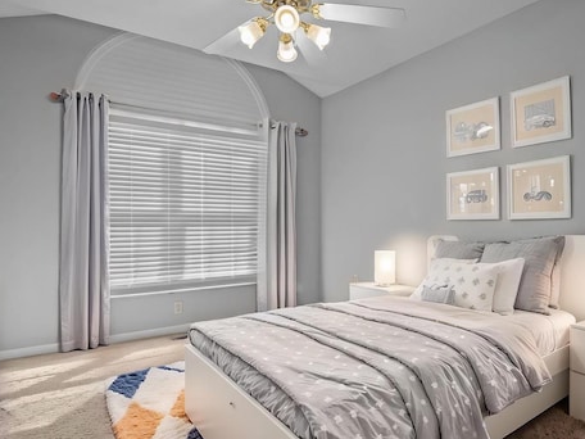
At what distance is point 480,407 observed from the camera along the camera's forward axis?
164 cm

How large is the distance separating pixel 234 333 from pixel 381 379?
924 millimetres

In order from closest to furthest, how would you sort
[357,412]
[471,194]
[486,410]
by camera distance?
[357,412]
[486,410]
[471,194]

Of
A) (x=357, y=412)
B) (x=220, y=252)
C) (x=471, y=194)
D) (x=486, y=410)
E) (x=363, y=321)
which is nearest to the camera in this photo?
(x=357, y=412)

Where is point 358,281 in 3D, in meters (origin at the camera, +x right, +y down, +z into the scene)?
(0.75, 0.70, 4.41)

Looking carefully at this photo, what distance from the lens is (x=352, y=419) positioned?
1.30 m

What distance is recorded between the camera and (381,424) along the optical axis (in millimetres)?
1323

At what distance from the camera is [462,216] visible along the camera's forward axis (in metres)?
3.24

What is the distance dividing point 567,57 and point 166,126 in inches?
138

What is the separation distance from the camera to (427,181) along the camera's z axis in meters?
3.58

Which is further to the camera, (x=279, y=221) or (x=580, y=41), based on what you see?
(x=279, y=221)

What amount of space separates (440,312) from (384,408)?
1.18 metres

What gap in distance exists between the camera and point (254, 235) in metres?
4.64

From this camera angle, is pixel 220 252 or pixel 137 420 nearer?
pixel 137 420

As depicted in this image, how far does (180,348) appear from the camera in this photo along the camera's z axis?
369 centimetres

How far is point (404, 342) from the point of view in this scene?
1837 mm

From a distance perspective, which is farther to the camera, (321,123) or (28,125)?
(321,123)

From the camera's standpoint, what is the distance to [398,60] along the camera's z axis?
3.80m

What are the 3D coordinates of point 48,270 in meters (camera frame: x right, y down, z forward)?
(-2.08, 0.44, 3.65)

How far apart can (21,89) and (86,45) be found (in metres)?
0.67

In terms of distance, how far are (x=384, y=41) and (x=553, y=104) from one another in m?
1.49

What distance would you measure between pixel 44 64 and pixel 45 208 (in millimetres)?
1231

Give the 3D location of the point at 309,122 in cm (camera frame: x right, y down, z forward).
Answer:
(23, -120, 494)
